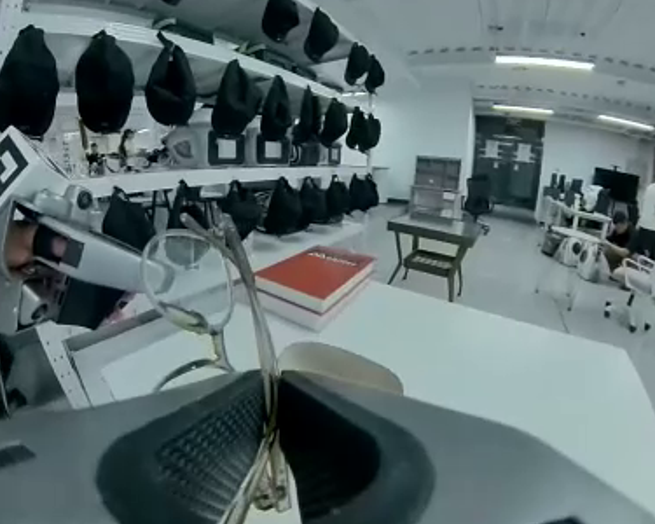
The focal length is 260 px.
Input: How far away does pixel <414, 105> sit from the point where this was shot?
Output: 14.4 feet.
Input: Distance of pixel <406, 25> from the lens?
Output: 8.4 feet.
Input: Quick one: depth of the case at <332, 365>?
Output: 1.1 feet.
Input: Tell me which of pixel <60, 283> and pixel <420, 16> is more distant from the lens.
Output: Pixel <420, 16>.
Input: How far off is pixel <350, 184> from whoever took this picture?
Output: 5.3 feet.
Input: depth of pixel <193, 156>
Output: 2.8 feet.
